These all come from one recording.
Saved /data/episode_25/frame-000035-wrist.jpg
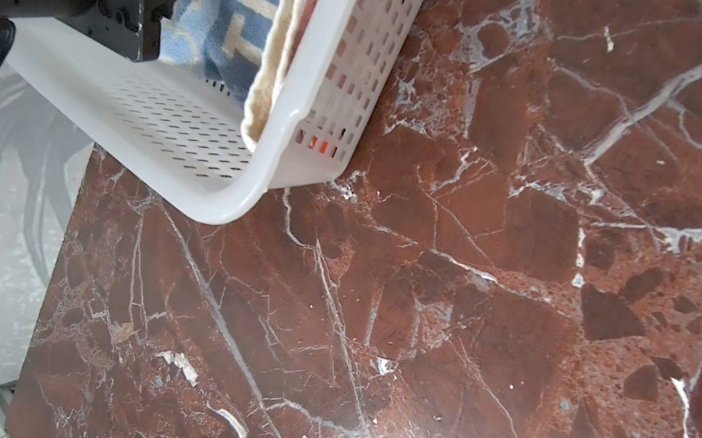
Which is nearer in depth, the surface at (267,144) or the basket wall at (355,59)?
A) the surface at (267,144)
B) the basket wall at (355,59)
A) the surface at (267,144)
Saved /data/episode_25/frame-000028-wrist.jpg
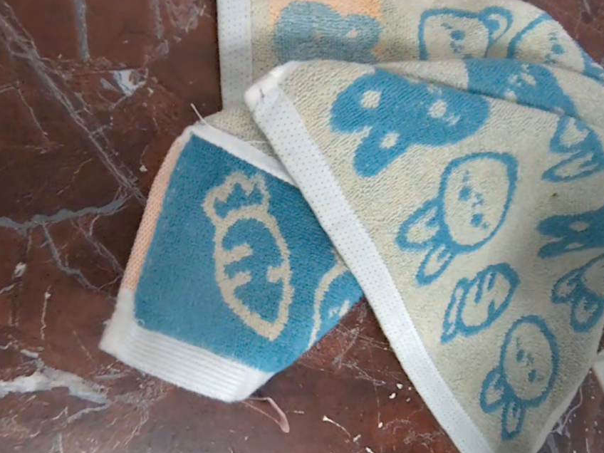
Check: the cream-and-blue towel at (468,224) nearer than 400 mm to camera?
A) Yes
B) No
A) Yes
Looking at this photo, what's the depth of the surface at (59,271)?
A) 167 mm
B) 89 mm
A) 167 mm
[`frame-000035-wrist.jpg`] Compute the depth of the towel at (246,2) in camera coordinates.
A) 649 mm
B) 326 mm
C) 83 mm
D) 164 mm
B) 326 mm
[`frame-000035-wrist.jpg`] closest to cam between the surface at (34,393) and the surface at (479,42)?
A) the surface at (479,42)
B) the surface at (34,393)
A) the surface at (479,42)
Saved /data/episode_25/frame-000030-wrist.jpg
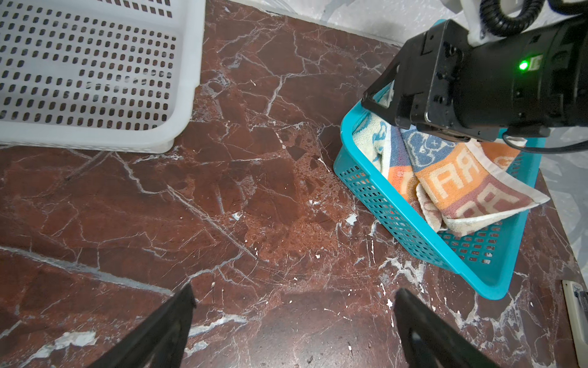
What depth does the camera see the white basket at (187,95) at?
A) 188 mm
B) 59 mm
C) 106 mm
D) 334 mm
A) 188 mm
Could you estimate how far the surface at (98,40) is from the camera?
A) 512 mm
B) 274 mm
B) 274 mm
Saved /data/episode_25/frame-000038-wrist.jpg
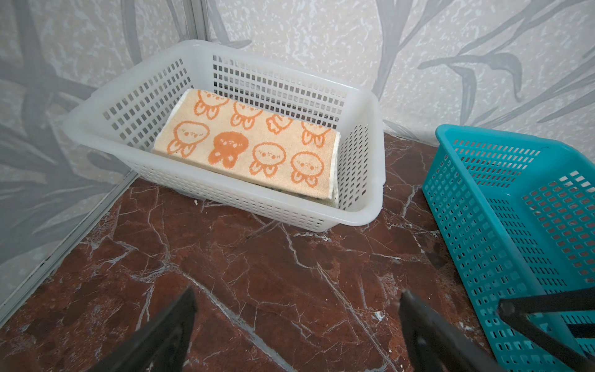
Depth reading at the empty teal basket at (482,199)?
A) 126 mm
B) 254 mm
B) 254 mm
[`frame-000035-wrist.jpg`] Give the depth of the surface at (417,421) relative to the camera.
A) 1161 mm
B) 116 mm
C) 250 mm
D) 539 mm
C) 250 mm
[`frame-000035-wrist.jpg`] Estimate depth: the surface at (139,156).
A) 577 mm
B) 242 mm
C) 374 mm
B) 242 mm
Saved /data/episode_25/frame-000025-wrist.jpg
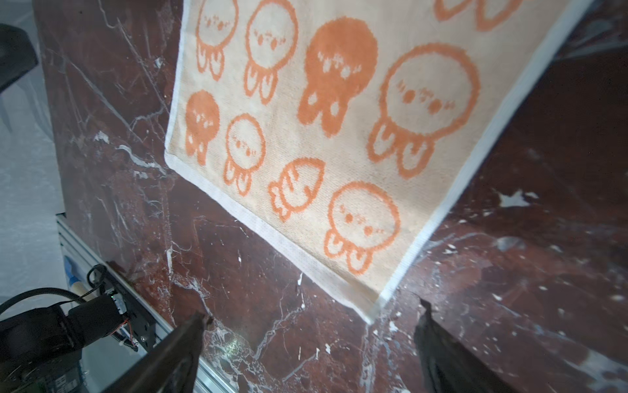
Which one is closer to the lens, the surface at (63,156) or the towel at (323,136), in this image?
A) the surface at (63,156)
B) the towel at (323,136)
B) the towel at (323,136)
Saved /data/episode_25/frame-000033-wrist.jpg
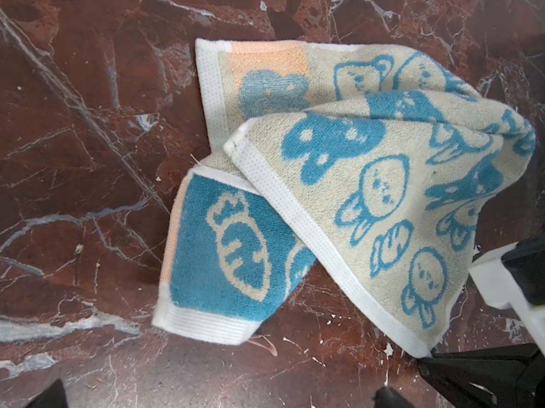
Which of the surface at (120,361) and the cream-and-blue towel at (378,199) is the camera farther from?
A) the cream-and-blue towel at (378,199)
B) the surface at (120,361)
A) the cream-and-blue towel at (378,199)
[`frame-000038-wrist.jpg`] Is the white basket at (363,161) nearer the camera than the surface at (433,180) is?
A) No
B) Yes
B) Yes
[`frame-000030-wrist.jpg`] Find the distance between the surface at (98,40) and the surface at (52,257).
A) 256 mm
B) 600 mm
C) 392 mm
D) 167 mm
A) 256 mm
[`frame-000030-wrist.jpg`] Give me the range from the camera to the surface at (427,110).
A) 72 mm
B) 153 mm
B) 153 mm
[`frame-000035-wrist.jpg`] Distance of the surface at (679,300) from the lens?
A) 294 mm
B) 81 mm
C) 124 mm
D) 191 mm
D) 191 mm
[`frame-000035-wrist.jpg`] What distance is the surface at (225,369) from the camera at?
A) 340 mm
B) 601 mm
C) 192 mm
A) 340 mm
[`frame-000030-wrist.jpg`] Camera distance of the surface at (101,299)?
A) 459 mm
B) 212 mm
B) 212 mm
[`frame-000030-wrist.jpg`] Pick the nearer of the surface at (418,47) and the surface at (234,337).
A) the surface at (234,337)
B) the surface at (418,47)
B) the surface at (418,47)
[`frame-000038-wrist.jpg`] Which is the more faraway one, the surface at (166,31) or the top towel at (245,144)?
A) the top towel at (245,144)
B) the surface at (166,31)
B) the surface at (166,31)
